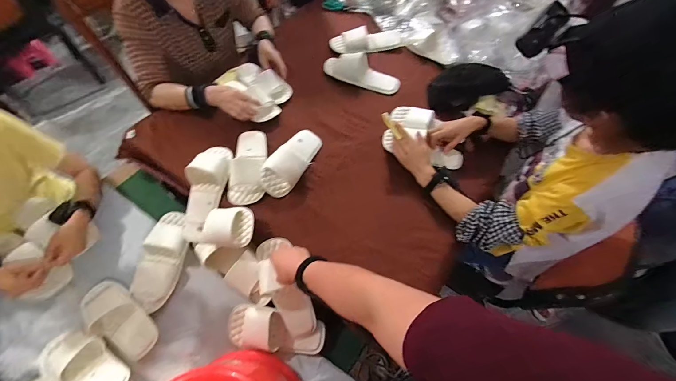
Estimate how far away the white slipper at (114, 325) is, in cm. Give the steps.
Edges: (88, 291), (148, 352)
Real size across the line of sight ≈ 20.3 cm
Size in the image = √((148 − 88)² + (352 − 291)²) = 86 px
Focal length ≈ 290 px
Distance = focal length × real size / size in the image = 290 × 20.3 / 86 = 68.5 cm
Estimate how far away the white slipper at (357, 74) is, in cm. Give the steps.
Edges: (325, 60), (400, 85)
Real size across the line of sight ≈ 27.8 cm
Size in the image = √((400 − 325)² + (85 − 60)²) = 79 px
Distance = focal length × real size / size in the image = 290 × 27.8 / 79 = 102.1 cm
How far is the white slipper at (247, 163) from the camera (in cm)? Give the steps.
Edges: (250, 130), (245, 205)
Real size across the line of sight ≈ 21.2 cm
Size in the image = √((250 − 245)² + (205 − 130)²) = 75 px
Distance = focal length × real size / size in the image = 290 × 21.2 / 75 = 82.0 cm
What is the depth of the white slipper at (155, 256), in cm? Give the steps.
Edges: (178, 211), (147, 312)
Real size across the line of sight ≈ 27.7 cm
Size in the image = √((178 − 147)² + (312 − 211)²) = 106 px
Distance = focal length × real size / size in the image = 290 × 27.7 / 106 = 75.8 cm
